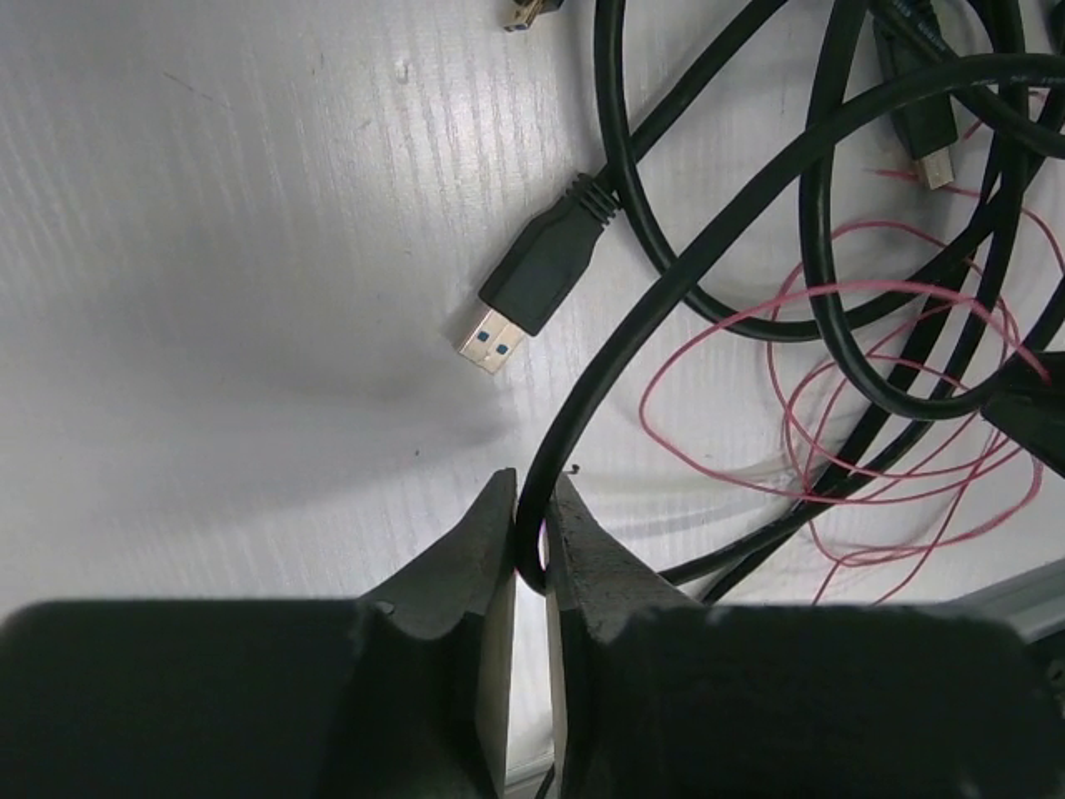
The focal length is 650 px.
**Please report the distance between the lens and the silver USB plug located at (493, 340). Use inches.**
Roughly 6.1 inches

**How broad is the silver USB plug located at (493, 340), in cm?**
Roughly 1.1 centimetres

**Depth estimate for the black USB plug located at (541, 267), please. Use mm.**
Roughly 145 millimetres

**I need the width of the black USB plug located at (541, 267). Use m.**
Roughly 0.016 metres

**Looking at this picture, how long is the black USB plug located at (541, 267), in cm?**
Roughly 4.9 centimetres

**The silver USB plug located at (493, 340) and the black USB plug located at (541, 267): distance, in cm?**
Roughly 2.1 centimetres

